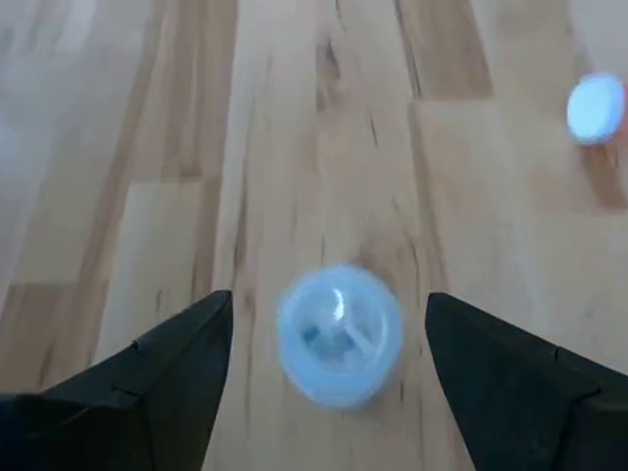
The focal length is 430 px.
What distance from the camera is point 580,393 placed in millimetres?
60

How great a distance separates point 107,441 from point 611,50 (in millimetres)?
276

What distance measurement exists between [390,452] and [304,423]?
3.1 cm

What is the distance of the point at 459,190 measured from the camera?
0.621ft

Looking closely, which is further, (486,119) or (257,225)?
(486,119)

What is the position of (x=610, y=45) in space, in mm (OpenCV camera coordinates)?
(154, -99, 224)

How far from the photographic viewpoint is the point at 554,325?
0.162 metres

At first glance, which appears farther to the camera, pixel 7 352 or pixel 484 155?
pixel 484 155

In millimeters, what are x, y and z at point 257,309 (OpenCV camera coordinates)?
(-23, 30, 169)

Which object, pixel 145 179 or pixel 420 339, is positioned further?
pixel 145 179

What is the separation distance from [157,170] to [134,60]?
0.079m

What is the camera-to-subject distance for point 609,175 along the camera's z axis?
190 mm

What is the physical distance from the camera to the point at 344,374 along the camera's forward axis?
102 millimetres

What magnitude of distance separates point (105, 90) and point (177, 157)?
6.5 centimetres

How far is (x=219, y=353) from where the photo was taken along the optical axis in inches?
3.52

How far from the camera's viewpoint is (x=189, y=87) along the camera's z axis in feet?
0.731

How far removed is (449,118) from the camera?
207 mm
